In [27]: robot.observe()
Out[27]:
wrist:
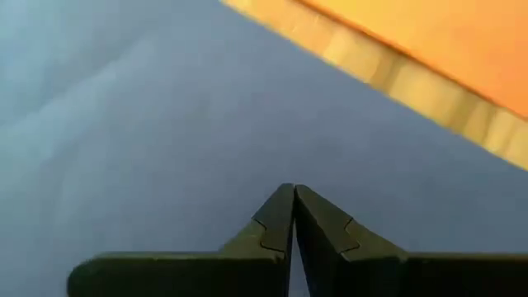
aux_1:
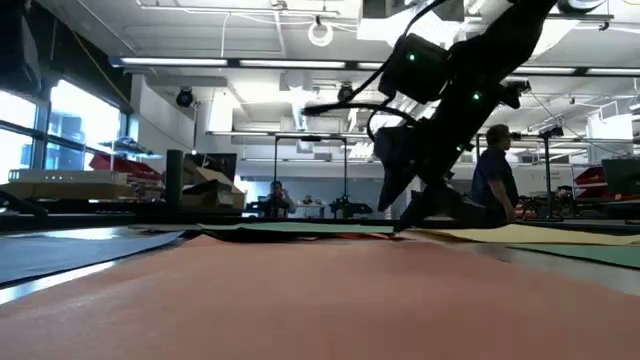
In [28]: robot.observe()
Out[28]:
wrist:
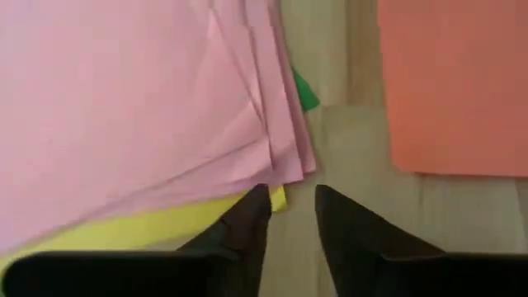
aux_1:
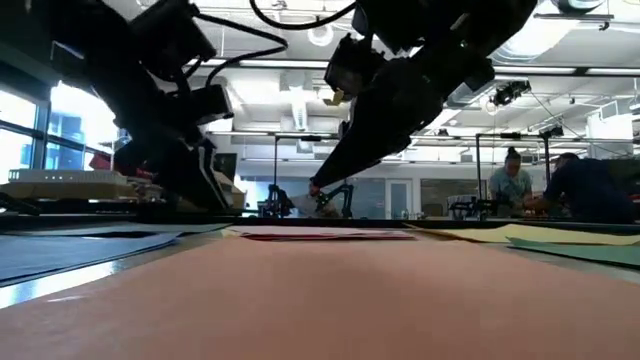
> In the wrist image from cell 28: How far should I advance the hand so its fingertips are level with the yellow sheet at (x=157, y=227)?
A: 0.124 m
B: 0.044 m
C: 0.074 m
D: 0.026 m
D
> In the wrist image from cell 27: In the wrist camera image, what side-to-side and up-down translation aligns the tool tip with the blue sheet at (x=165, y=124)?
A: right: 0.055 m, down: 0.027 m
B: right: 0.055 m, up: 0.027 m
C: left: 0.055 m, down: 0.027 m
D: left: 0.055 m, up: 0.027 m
D
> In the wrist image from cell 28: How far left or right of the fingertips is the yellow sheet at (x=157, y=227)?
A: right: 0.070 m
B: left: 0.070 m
B
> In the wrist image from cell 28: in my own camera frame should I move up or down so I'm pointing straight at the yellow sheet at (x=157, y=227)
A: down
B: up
A
